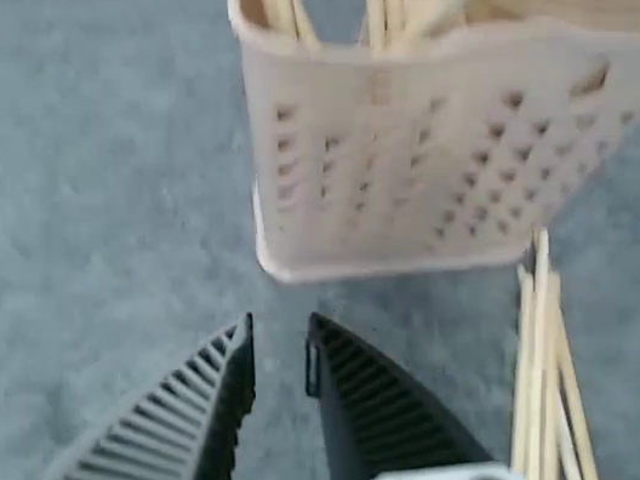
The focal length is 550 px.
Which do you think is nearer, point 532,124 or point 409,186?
point 532,124

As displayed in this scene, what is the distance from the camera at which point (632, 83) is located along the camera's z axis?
17.1 cm

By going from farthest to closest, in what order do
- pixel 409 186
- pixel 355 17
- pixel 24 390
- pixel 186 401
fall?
pixel 355 17 > pixel 24 390 > pixel 409 186 > pixel 186 401

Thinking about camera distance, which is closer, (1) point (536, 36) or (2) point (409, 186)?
(1) point (536, 36)

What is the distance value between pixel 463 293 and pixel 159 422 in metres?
0.21

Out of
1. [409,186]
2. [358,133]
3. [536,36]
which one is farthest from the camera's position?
[409,186]

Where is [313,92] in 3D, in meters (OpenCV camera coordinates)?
(-0.002, -0.042, 0.157)

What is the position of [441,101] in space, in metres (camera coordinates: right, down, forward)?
(0.037, -0.043, 0.168)

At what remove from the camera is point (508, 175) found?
0.704 feet

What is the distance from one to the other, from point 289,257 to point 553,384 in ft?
0.44

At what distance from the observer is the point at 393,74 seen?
0.507 ft

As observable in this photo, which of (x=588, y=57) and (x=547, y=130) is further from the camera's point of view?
(x=547, y=130)

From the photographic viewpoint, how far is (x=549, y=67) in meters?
0.16

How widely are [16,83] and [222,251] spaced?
0.18 m

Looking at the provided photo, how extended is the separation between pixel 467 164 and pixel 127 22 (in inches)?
10.56

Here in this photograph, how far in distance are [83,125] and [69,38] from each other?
0.249 feet

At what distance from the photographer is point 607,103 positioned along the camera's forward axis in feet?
0.59

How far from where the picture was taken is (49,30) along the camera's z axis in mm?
356

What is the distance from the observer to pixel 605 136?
19.8 centimetres

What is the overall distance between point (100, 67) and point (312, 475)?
271 millimetres

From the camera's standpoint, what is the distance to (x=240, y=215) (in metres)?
0.29

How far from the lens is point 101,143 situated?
0.31 metres

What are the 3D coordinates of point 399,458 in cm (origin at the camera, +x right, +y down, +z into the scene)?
(1.2, 3.2, 8.2)
